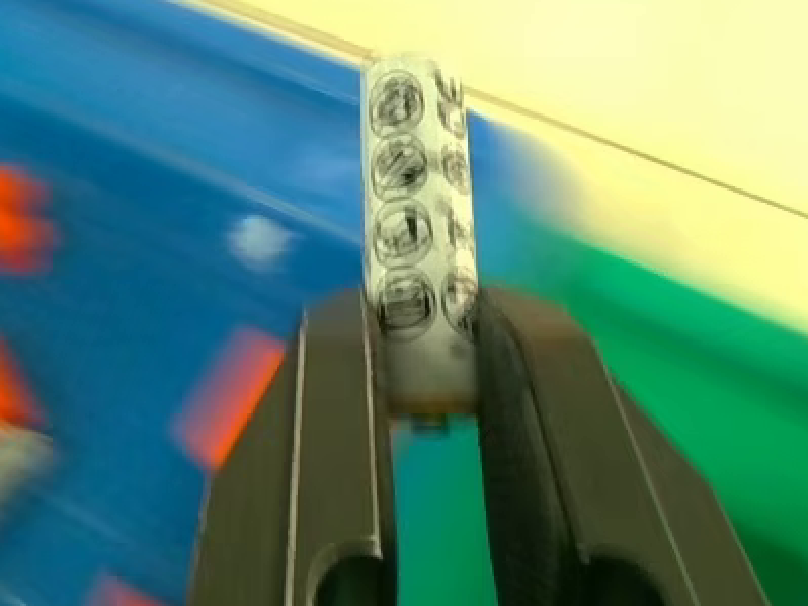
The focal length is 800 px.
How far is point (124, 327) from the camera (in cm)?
21.4
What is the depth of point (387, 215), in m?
0.10
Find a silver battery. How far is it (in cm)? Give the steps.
Location: (422, 256)
Opposite edges: (364, 238), (471, 236)
Apparent size = √((471 - 364)² + (238 - 236)²) = 107 px
Actual size ≈ 1.3 cm
Distance = focal length · actual size / apparent size = 800 · 1.3 / 107 = 9.7 cm
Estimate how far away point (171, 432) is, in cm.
19.9
